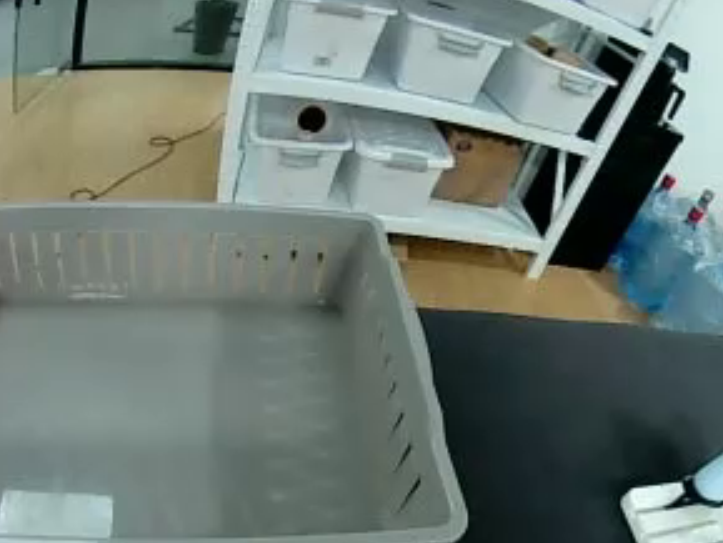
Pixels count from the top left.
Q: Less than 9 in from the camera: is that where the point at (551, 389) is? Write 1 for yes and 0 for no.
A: 0
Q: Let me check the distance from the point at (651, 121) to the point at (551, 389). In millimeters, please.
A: approximately 1655 mm
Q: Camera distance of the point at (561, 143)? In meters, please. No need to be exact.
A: approximately 1.55 m
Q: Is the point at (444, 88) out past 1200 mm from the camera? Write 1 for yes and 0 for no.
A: 1
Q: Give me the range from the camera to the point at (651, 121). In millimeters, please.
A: approximately 1642 mm
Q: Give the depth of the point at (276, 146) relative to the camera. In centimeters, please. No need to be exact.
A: approximately 148 cm
